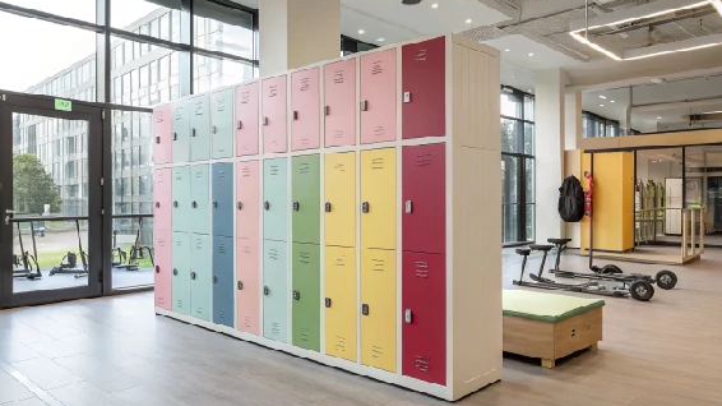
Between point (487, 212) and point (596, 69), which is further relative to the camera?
point (596, 69)

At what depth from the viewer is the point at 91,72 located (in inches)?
279

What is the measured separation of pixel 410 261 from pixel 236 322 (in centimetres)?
214

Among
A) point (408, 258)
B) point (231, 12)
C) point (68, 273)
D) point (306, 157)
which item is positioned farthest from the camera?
point (231, 12)

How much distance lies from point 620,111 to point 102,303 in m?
16.5

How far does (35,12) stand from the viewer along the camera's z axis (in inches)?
254

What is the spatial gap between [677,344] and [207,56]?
7.01m

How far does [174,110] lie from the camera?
5969 mm

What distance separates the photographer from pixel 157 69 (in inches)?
305

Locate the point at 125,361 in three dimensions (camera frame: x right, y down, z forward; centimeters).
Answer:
(-188, 127, 423)

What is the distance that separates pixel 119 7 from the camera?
7161 millimetres

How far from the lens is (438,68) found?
3.60 metres

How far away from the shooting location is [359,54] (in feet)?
13.5

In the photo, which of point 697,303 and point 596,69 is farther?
point 596,69

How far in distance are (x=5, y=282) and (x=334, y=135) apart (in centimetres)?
468

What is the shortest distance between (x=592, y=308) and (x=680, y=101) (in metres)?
13.3

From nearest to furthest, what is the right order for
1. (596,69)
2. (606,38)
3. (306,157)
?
(306,157)
(606,38)
(596,69)

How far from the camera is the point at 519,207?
1429cm

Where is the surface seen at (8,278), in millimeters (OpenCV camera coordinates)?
(-4189, 902, 6259)

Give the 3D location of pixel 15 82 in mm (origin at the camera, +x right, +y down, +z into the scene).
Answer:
(-4184, -1461, 6380)

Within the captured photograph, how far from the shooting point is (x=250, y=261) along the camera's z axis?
4.98 meters

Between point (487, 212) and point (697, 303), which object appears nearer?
point (487, 212)

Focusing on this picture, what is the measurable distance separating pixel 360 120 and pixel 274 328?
197 cm
